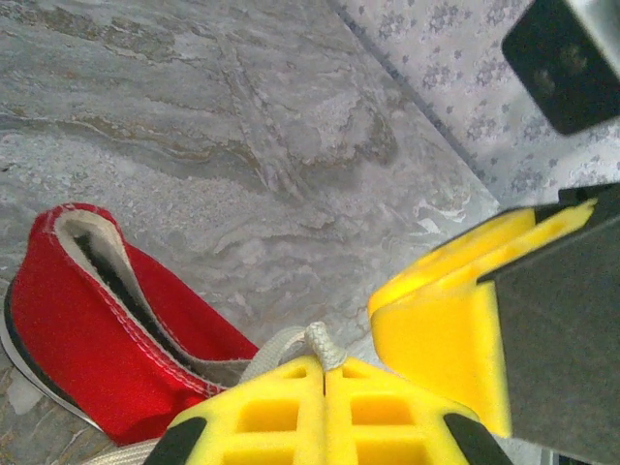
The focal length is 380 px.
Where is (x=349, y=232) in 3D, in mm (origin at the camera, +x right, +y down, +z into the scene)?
(30, 0, 328)

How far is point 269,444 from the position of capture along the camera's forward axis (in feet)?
0.19

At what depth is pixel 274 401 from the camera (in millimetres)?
71

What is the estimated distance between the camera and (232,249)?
246 mm

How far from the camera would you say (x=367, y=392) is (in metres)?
0.07

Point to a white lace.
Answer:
(325, 341)

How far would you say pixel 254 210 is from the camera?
275 mm

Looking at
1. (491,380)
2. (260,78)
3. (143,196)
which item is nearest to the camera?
(491,380)

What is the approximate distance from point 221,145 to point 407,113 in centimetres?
35.4

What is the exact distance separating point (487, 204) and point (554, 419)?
1.704 feet

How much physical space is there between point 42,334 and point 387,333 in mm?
117

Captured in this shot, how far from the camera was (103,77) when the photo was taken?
10.08 inches

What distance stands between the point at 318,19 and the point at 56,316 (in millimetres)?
545

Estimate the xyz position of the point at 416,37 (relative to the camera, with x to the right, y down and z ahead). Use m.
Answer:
(0.170, -0.328, 0.632)

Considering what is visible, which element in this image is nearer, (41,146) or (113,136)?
(41,146)

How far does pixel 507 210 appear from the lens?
0.14m

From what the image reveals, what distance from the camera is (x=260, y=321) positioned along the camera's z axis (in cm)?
23.0

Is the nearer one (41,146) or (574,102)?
(574,102)
